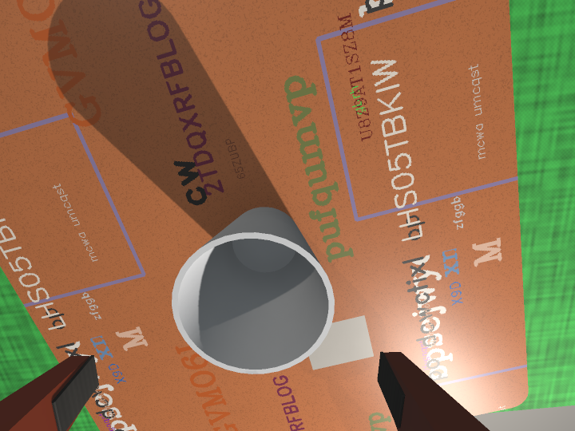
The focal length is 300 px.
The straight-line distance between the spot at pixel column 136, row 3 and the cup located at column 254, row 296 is 0.209 metres.
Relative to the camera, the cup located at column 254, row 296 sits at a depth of 0.212 metres.
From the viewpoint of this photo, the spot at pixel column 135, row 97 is 0.206 metres away.
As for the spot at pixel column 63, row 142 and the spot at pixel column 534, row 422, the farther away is the spot at pixel column 534, row 422.
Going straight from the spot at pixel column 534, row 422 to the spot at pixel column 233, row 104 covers 2.193 metres.
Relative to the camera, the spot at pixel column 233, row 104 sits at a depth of 0.208 metres.
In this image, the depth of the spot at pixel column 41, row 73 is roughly 0.201 metres.
